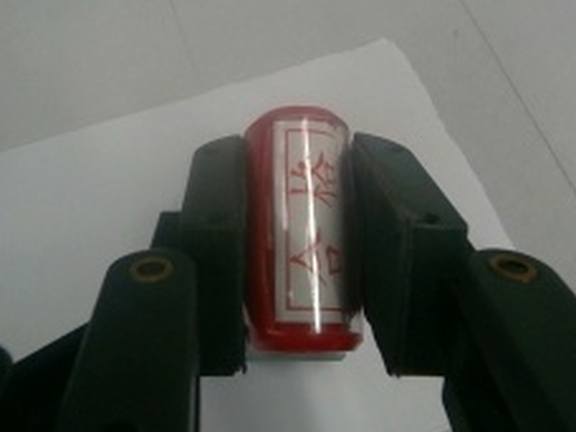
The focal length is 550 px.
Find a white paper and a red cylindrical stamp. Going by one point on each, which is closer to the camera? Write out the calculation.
White paper: pixel (31, 213), depth ≈ 14.6 cm
Red cylindrical stamp: pixel (299, 258), depth ≈ 8.4 cm
Depths: 8.4 < 14.6
Closer to the camera: red cylindrical stamp
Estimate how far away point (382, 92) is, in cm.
16.4
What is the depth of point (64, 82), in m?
0.163
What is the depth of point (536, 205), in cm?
15.3
